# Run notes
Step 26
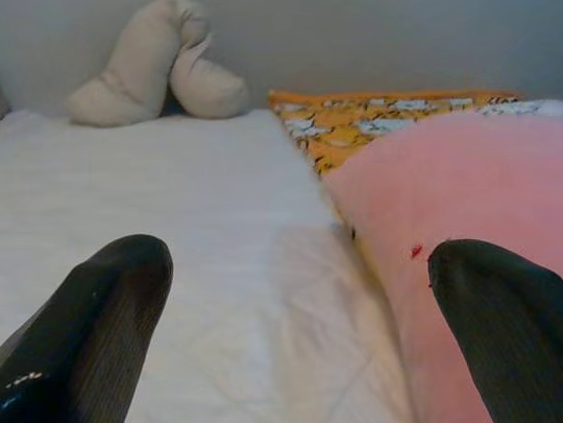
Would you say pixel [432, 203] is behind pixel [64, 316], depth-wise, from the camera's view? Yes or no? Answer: Yes.
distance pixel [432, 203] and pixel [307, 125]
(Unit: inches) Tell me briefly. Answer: Straight-line distance, pixel [432, 203] to pixel [307, 125]: 28.5 inches.
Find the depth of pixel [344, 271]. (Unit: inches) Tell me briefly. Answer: The camera is separated from pixel [344, 271] by 17.1 inches.
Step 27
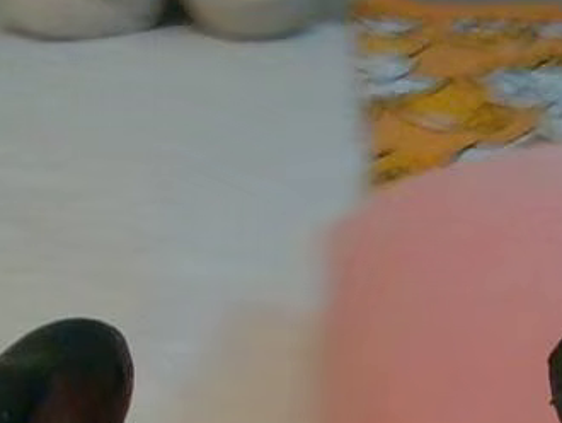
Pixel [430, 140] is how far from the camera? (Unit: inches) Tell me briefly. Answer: The distance between the lens and pixel [430, 140] is 27.1 inches.
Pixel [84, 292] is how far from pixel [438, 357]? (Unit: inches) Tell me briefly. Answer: The straight-line distance between pixel [438, 357] and pixel [84, 292] is 12.8 inches.
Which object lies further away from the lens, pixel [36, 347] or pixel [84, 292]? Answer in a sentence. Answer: Of the pair pixel [36, 347] and pixel [84, 292], the one farther out is pixel [84, 292].
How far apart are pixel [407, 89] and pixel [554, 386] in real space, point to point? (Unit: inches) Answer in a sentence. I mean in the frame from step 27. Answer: Measured point to point, pixel [407, 89] and pixel [554, 386] are 29.3 inches apart.
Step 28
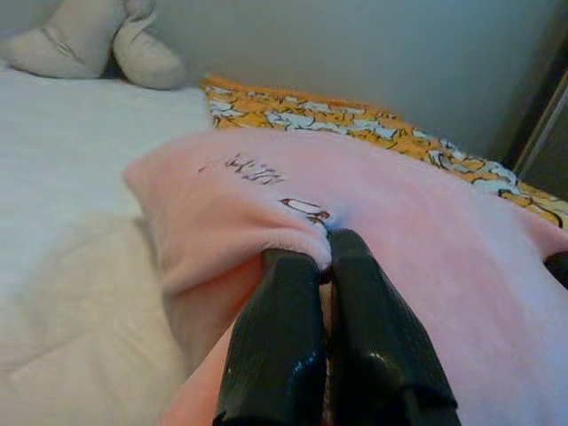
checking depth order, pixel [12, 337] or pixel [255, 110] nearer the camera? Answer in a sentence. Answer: Between pixel [12, 337] and pixel [255, 110], the lens is nearest to pixel [12, 337].
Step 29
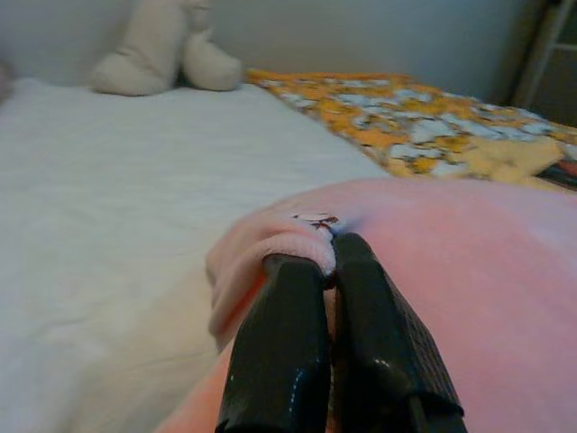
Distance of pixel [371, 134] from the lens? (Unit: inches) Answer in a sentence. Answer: From the viewpoint of this photo, pixel [371, 134] is 35.0 inches away.
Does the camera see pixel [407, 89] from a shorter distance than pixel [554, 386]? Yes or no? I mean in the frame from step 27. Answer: No.
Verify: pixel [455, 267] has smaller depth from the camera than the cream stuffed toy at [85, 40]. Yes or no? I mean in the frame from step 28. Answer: Yes.
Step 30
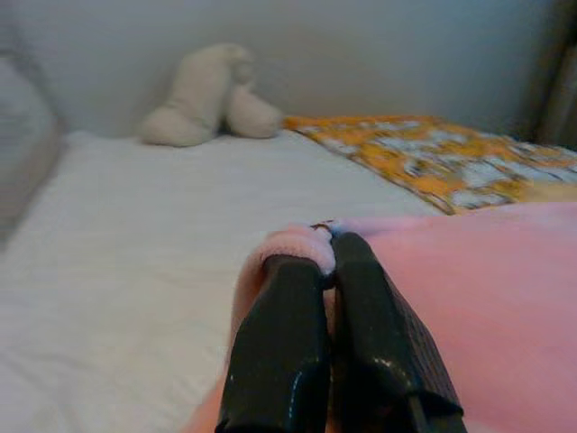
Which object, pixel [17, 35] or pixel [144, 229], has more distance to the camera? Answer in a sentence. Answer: Of pixel [17, 35] and pixel [144, 229], the one sitting further away is pixel [17, 35].
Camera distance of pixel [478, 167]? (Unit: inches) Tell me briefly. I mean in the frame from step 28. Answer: The camera sees pixel [478, 167] at a depth of 37.3 inches.
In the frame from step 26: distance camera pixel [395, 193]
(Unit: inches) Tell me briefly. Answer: The range from the camera to pixel [395, 193] is 12.6 inches.
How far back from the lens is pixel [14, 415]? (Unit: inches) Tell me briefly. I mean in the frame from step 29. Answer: The range from the camera to pixel [14, 415] is 11.3 inches.
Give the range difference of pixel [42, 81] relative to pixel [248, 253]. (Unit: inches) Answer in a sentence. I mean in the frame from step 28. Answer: The offset in depth of pixel [42, 81] relative to pixel [248, 253] is 32.3 inches.
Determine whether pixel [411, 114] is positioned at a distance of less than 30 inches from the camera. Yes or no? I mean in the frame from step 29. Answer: No.
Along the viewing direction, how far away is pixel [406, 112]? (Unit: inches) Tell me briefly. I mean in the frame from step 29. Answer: Looking through the camera, pixel [406, 112] is about 44.7 inches away.
